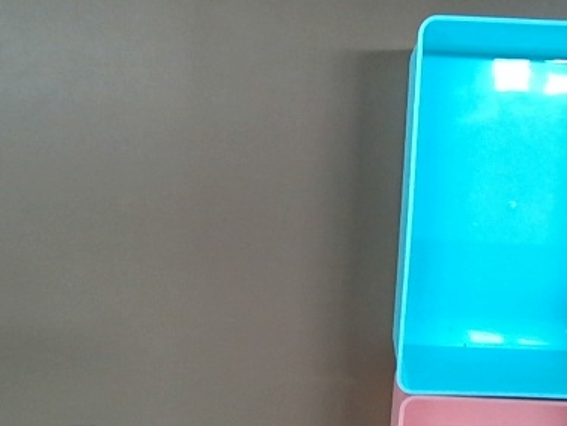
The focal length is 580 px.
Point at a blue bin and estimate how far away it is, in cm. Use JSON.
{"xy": [554, 143], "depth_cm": 57.7}
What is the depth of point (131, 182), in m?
0.58
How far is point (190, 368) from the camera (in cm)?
61.2
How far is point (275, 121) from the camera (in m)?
0.57
